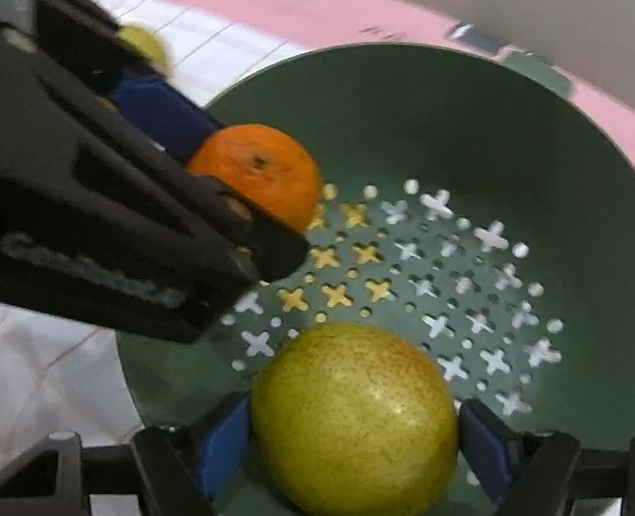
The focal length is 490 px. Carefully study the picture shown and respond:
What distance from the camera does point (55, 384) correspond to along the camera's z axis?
0.20 metres

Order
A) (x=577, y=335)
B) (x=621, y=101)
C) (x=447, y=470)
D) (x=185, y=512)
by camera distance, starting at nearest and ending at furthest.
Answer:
(x=185, y=512) < (x=447, y=470) < (x=577, y=335) < (x=621, y=101)

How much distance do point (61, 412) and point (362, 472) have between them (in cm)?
15.3

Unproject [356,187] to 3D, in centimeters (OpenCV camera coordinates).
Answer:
(1.6, -3.0, 20.9)

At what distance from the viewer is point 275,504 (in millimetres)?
127

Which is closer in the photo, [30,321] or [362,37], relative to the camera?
[30,321]

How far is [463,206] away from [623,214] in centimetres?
6.9

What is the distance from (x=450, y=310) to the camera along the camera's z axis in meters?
0.19

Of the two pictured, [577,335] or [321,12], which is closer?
[577,335]

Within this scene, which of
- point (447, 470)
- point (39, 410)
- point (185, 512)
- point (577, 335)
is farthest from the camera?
point (39, 410)

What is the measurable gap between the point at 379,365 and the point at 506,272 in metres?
0.10

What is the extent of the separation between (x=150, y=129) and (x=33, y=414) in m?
0.14

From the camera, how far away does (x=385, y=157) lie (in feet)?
0.67

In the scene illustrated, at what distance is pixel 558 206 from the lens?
0.18 metres

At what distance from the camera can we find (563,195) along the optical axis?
0.570 feet

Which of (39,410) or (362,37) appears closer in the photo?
(39,410)

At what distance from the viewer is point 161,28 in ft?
1.12

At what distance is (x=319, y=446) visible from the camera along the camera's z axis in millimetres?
116

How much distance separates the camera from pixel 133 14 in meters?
0.35

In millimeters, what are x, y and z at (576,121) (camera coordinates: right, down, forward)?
(95, -52, 160)

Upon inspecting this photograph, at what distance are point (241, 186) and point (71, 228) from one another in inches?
2.78

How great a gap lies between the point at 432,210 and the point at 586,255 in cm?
6.9

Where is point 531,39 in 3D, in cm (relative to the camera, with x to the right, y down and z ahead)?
(16.9, -18.1, 34.7)
